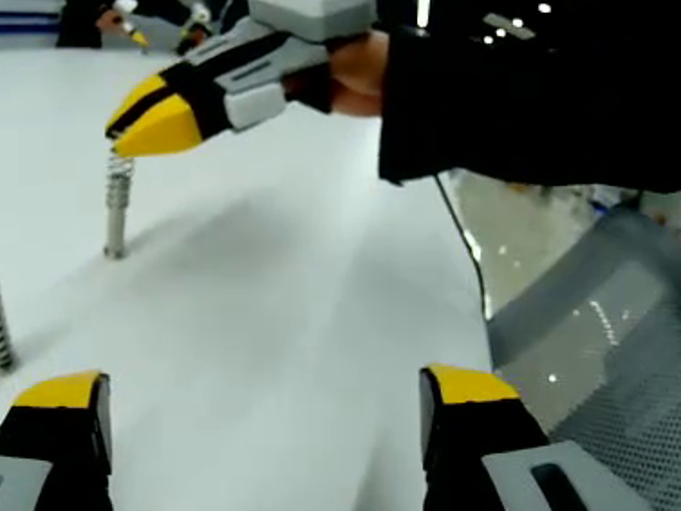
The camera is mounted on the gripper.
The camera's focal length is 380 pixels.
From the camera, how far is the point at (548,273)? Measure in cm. The point at (548,273) sits about 29.4 centimetres away.
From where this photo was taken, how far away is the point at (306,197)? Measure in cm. 41.2 centimetres.
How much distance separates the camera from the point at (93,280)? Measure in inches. The point at (93,280) sits about 7.6 inches away.
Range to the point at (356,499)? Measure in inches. Its depth is about 5.9 inches.
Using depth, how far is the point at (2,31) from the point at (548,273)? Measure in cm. Roughly 250.3 centimetres.
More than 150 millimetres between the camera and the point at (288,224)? Yes.
